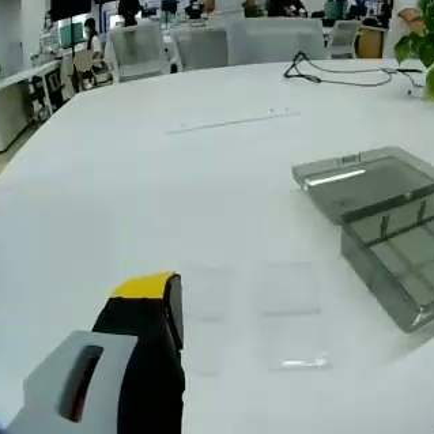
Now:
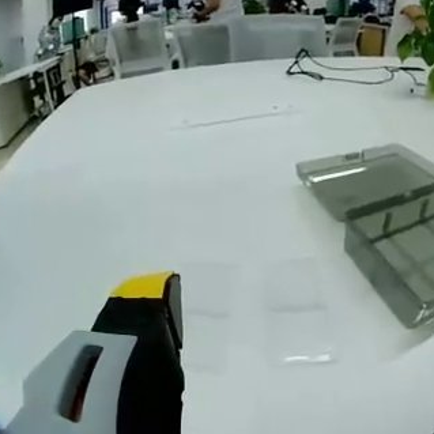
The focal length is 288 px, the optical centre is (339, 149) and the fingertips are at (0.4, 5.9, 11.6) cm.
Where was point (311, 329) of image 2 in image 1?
[307, 333]
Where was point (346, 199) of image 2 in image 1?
[343, 202]
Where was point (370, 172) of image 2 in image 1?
[368, 174]
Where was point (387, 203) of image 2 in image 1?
[384, 205]
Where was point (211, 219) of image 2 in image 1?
[207, 222]
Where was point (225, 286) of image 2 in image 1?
[220, 290]
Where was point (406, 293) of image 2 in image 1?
[402, 296]
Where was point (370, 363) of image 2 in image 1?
[366, 368]
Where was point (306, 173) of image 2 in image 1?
[303, 176]
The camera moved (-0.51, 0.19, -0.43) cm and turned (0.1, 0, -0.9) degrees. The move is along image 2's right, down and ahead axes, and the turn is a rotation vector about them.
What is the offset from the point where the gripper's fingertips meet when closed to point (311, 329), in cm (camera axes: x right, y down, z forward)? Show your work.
Same point in image 1: (307, 333)
Lens distortion: too large to triangulate
Depth ≈ 19.3 cm
Right of the camera ≈ -2.2 cm
Down from the camera ≈ 14.1 cm
Offset = (right, down, depth) - fingertips = (-2.2, 14.1, 19.3) - (0.4, 5.9, 11.6) = (-2.6, 8.2, 7.7) cm
Between the fingers? no
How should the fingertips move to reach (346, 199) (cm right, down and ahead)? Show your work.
Same point in image 1: (343, 202)
Lens distortion: small
With the camera's turn undone = (343, 202) rotated by (-0.1, 0, 0.9) degrees = (342, 203)
Parallax in x = 342 - 346 = -4 px, too small to triangulate
Depth ≈ 30.3 cm
Right of the camera = (x - centre x) × depth / focal length = (346 - 339) × 30.3 / 288 = 0.7 cm
Down from the camera = (y - centre y) × depth / focal length = (199 - 149) × 30.3 / 288 = 5.3 cm
Offset = (right, down, depth) - fingertips = (0.7, 5.3, 30.3) - (0.4, 5.9, 11.6) = (0.3, -0.6, 18.7) cm
Between the fingers? no
